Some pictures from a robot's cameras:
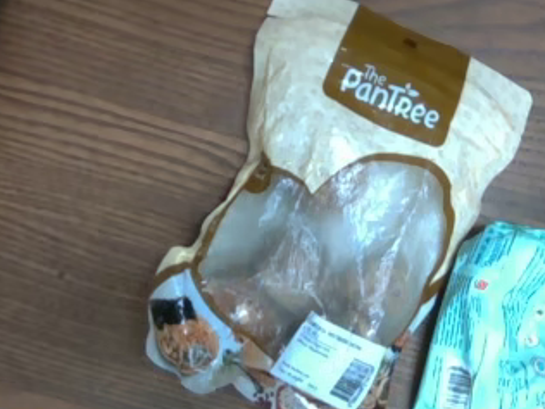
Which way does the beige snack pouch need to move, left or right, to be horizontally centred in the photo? left
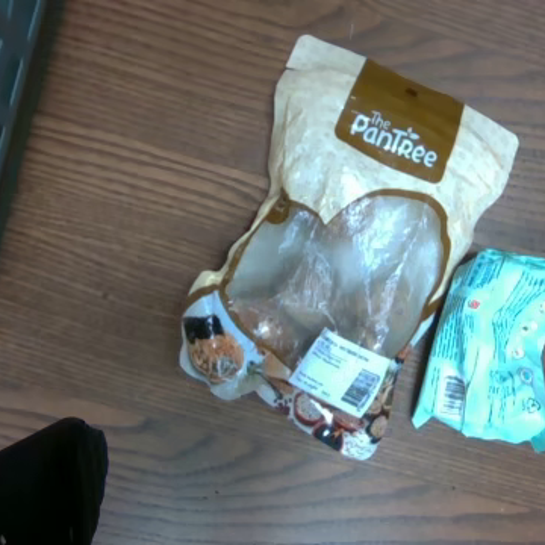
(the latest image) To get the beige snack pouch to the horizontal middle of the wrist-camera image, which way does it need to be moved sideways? left
